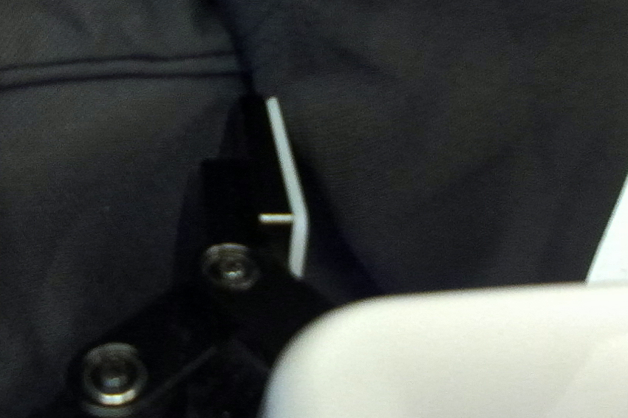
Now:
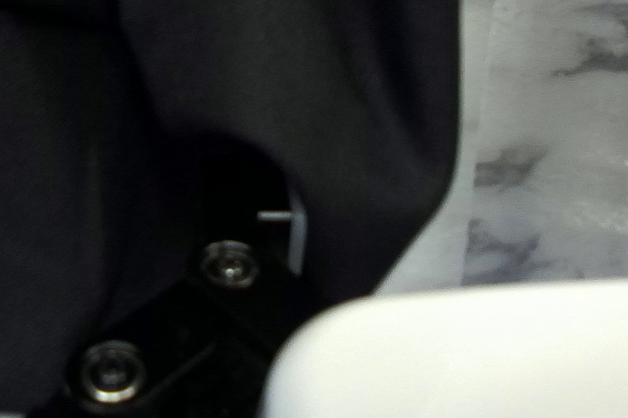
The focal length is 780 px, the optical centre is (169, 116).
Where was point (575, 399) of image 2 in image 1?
on the gripper
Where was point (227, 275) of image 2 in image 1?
on the gripper
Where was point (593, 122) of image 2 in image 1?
out of view
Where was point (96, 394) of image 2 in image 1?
on the gripper
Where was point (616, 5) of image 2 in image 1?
out of view
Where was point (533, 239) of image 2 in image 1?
out of view
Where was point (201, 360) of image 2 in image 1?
on the gripper
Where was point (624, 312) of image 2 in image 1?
on the gripper
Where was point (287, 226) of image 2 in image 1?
on the gripper
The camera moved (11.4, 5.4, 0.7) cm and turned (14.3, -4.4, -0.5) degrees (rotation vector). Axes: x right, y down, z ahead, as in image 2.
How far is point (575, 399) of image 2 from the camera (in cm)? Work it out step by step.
In image 1: it moves with the camera, so can't triangulate
Estimated depth ≈ 6.6 cm
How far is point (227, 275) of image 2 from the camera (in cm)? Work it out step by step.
In image 1: it moves with the camera, so can't triangulate
Estimated depth ≈ 10.2 cm
